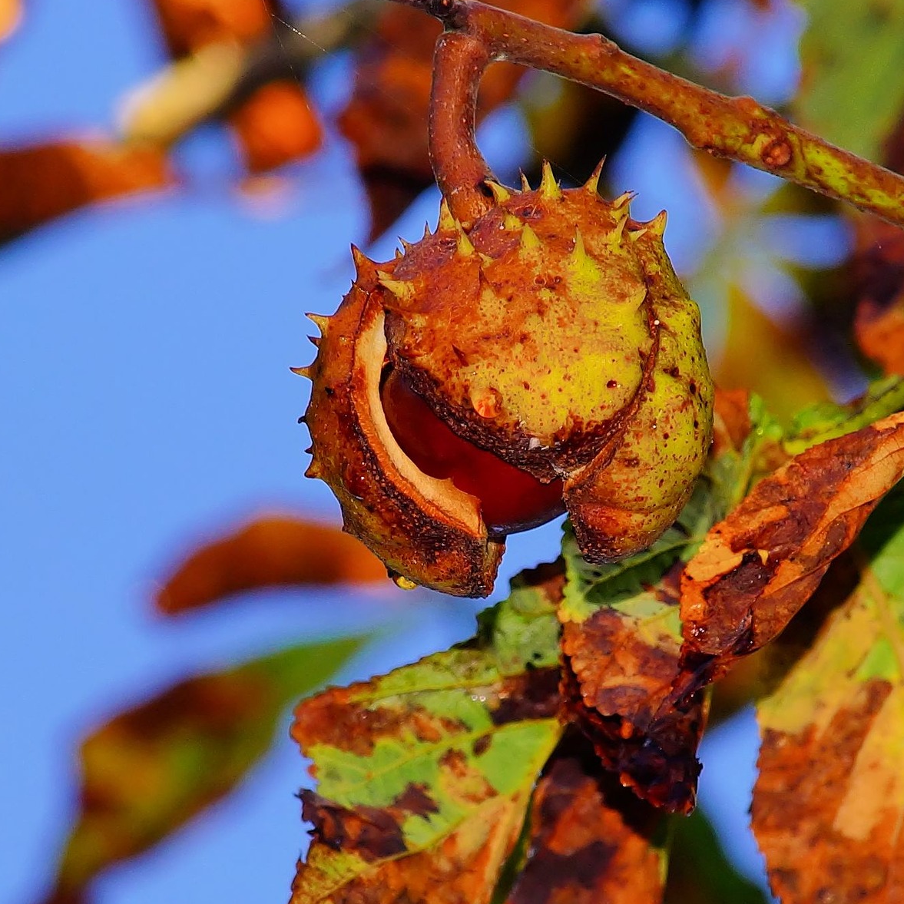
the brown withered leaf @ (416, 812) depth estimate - 325 millimeters
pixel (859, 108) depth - 411 millimeters
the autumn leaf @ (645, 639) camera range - 306 millimeters
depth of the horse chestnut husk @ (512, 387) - 275 millimeters
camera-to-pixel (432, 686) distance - 331 millimeters
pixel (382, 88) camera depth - 438 millimeters
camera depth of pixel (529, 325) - 274 millimeters
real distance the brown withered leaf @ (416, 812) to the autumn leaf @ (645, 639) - 44 millimeters
